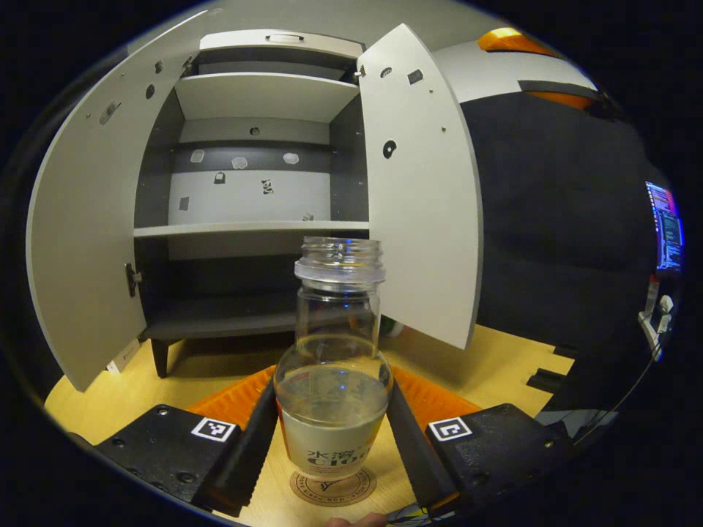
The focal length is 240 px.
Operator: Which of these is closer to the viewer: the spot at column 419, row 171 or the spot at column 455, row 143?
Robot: That's the spot at column 455, row 143.
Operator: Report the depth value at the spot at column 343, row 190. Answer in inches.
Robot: That's 23.6 inches.
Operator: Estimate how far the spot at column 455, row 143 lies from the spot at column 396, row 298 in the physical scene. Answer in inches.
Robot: Around 11.5 inches, point to point.
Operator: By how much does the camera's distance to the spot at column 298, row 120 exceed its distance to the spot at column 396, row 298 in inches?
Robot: 8.6 inches behind.
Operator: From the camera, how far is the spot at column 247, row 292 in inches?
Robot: Depth: 23.3 inches.
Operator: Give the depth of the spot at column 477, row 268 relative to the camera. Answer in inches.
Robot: It's about 9.8 inches away.
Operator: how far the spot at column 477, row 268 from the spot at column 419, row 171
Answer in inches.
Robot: Estimated: 7.2 inches.
